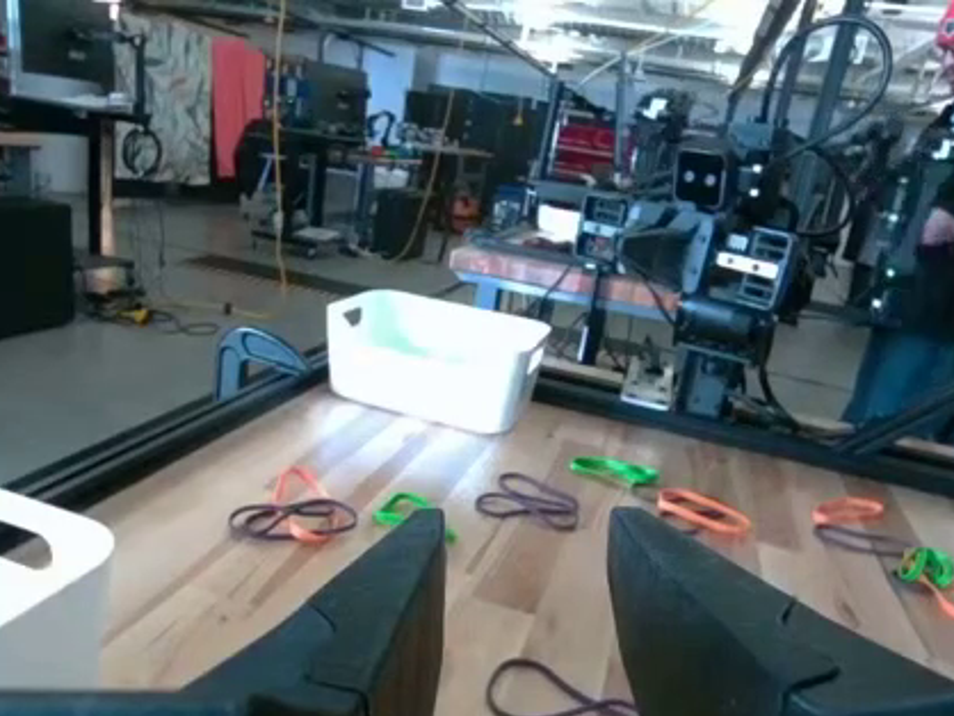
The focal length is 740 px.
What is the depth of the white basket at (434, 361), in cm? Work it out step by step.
True size: about 19.1 cm
Edges: (329, 338), (534, 382)
Apparent size = sqrt((534 - 329)^2 + (382 - 338)^2) = 210 px
Depth = focal length * true size / apparent size = 740 * 19.1 / 210 = 67.3 cm
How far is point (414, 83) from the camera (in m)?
4.512
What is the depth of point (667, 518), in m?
0.553
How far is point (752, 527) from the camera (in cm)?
56.2
